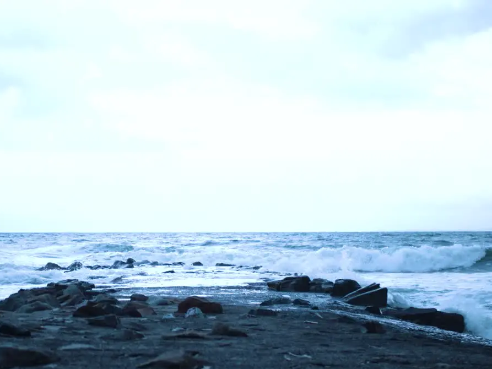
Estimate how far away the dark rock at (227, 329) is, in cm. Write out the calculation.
Edge pixels: (211, 330), (247, 333)
Physical span ≈ 37.6 cm
Span in the image = √((247 − 211)² + (333 − 330)²) = 36 px
Focal length ≈ 570 px
Depth = focal length × physical span ÷ span in the image = 570 × 37.6 ÷ 36 = 595.3 cm
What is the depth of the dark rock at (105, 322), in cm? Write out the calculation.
Edge pixels: (87, 321), (120, 321)
Physical span ≈ 37.1 cm
Span in the image = 120 − 87 = 33 px
Depth = focal length × physical span ÷ span in the image = 570 × 37.1 ÷ 33 = 640.8 cm
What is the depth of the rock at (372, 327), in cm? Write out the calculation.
Edge pixels: (363, 326), (383, 326)
Physical span ≈ 24.9 cm
Span in the image = 383 − 363 = 20 px
Depth = focal length × physical span ÷ span in the image = 570 × 24.9 ÷ 20 = 709.6 cm
